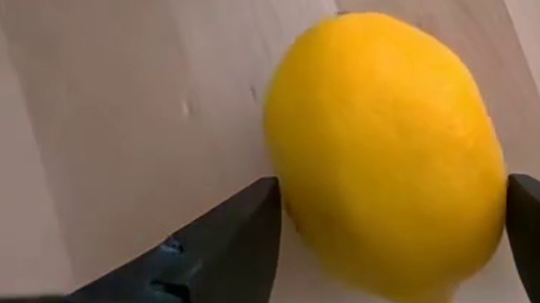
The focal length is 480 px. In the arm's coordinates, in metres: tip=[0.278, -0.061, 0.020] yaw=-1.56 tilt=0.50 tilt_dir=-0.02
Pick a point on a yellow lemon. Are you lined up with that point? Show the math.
Yellow lemon: at (380, 134)
Going straight down, the gripper lands at: (385, 203)
Error right in the picture ≈ -0.003 m
Error up in the picture ≈ 0.013 m
Picture right, in the arm's axes = (cos(yaw), sin(yaw)) = (cos(-1.56), sin(-1.56)) = (0.011, -1.000)
Picture up, in the arm's axes = (-sin(yaw), cos(yaw)) = (1.000, 0.011)
Move = error right × picture right + error up × picture up = -0.003 × (0.011, -1.000) + 0.013 × (1.000, 0.011) = (0.013, 0.003) m
New position = tip + move = (0.278, -0.061) + (0.013, 0.003) = (0.291, -0.058) m
Length of the move = √(0.013² + 0.003²) = 0.013 m
Lined up (within 0.02 m)? 0.013 < 0.02, so yes
